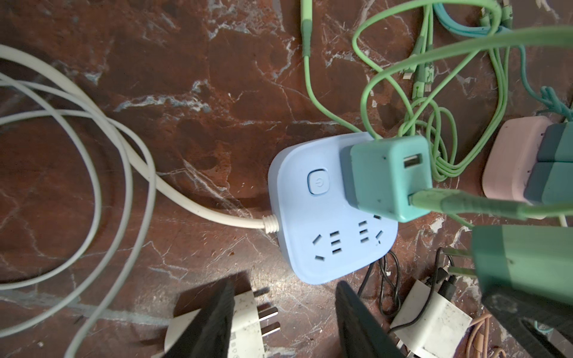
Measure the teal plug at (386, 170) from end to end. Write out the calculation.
Physical span: about 3.9 cm
Edge pixels: (384, 139), (391, 218)
Apparent span = sqrt((391 - 384)^2 + (218 - 139)^2) = 79 px
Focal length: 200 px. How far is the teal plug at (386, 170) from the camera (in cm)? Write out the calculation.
Depth = focal length * physical span / apparent span = 200 * 3.9 / 79 = 9.9 cm
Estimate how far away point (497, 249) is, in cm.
10.5
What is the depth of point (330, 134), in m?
0.172
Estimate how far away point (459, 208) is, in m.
0.084
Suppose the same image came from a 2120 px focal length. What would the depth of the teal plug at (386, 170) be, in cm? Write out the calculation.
Depth = focal length * physical span / apparent span = 2120 * 3.9 / 79 = 104.7 cm
